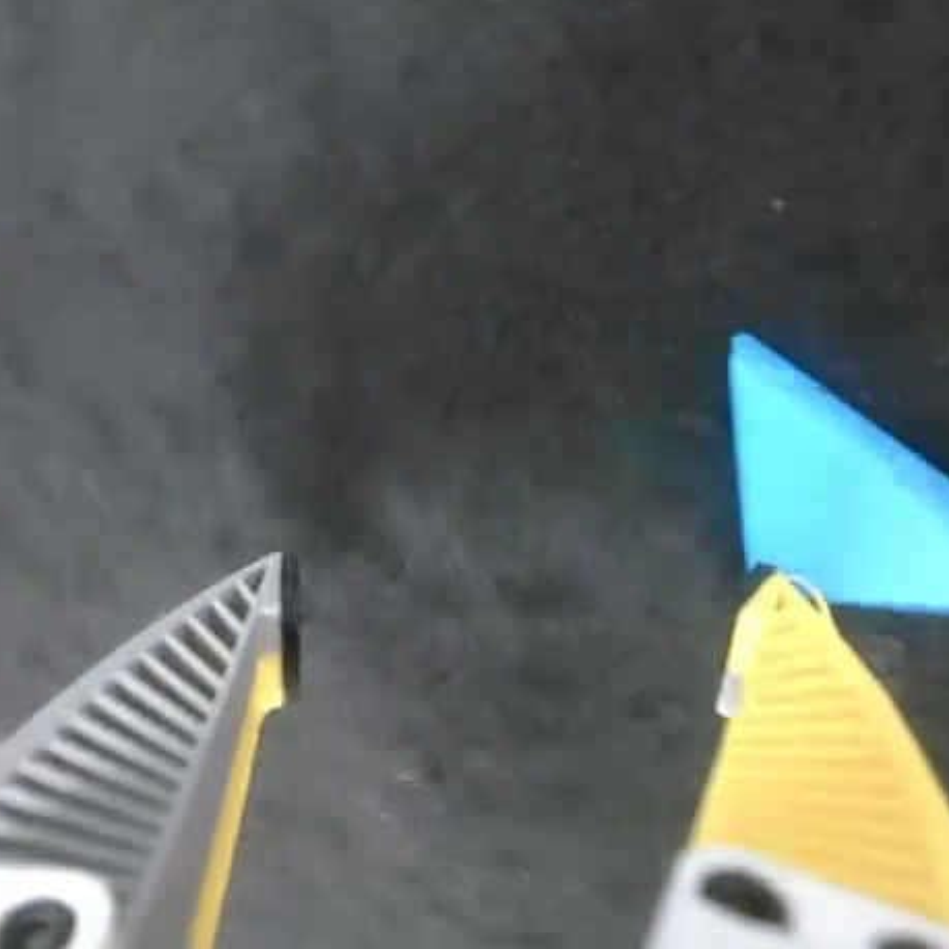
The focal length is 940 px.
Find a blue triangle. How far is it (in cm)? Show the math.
Location: (838, 509)
Edges: (804, 581), (902, 445)
Size in pixels = sqrt((902 - 804)^2 + (581 - 445)^2) = 168 px
Physical size: about 1.9 cm
Depth = focal length * physical size / size in pixels = 940 * 1.9 / 168 = 10.6 cm
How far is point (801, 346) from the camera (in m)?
0.11
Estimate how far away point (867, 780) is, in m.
0.09
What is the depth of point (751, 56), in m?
0.10
